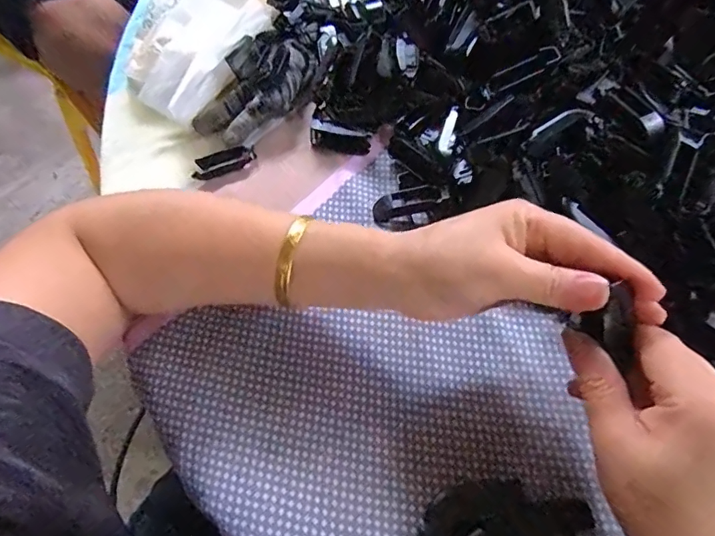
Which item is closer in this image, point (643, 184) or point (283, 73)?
point (643, 184)

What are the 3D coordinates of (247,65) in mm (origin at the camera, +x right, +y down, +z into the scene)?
(-92, -168, 389)

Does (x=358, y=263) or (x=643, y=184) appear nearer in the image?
(x=358, y=263)

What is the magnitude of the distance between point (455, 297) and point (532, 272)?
3.9cm

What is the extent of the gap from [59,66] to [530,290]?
102.1 centimetres

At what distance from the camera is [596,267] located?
0.23 metres

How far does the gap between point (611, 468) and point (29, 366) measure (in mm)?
268

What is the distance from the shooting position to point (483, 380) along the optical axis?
0.968ft

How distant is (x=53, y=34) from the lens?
0.82 m

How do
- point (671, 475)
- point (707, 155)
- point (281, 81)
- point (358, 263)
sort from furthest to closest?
point (281, 81), point (707, 155), point (358, 263), point (671, 475)

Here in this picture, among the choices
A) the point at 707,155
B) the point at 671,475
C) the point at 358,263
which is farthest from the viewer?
the point at 707,155

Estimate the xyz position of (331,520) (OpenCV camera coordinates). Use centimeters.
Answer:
(-1.4, 14.1, 26.2)

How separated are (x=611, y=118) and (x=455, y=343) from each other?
0.604 feet

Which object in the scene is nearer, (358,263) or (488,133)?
(358,263)

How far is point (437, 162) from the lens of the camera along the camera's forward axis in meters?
0.36

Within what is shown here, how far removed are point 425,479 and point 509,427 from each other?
6.0 cm

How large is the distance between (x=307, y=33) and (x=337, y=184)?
5.95 inches

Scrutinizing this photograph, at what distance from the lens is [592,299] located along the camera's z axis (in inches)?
8.53

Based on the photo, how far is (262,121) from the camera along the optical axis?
380 millimetres

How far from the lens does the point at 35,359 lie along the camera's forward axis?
0.22m

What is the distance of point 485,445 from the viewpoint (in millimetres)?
277

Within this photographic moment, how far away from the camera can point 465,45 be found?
36.1 centimetres

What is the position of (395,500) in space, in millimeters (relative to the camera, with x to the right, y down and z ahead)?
(22, 132, 266)
